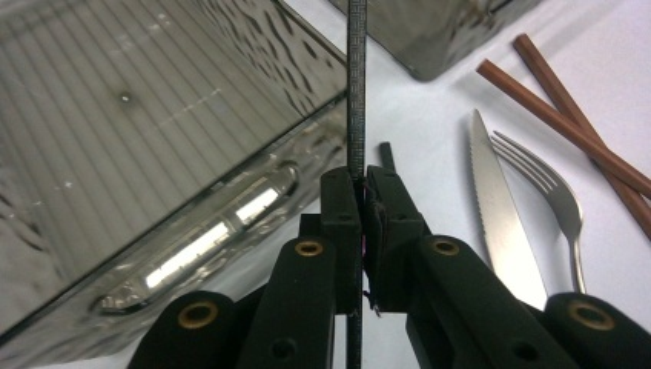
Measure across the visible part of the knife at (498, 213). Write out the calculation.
Physical size ≈ 1.9 cm
Edge pixels: (481, 220), (514, 207)
Apparent size = √((514 - 481)² + (220 - 207)²) = 35 px
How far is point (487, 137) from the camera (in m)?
0.18
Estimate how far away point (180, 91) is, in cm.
20.9
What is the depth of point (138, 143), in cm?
19.6
